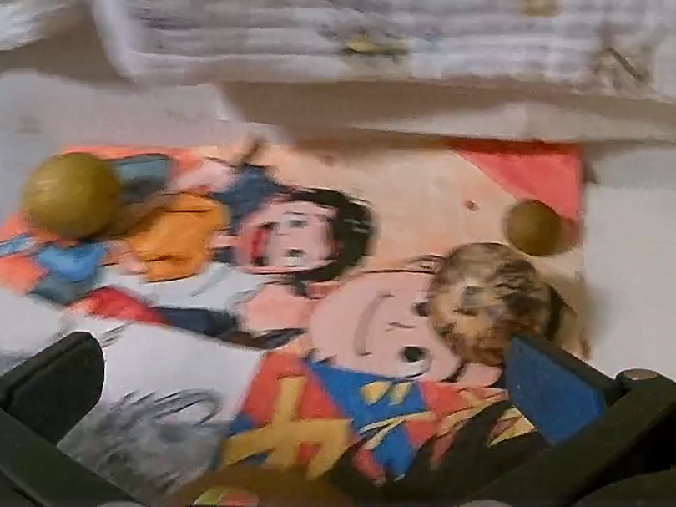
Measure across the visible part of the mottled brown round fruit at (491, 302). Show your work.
Physical size ≈ 4.7 cm
Endpoints: (441, 339), (536, 270)
Size in pixels = √((536 - 441)² + (339 - 270)²) = 117 px
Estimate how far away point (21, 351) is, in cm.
30.4
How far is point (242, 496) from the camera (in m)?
0.21
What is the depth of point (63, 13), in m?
0.37
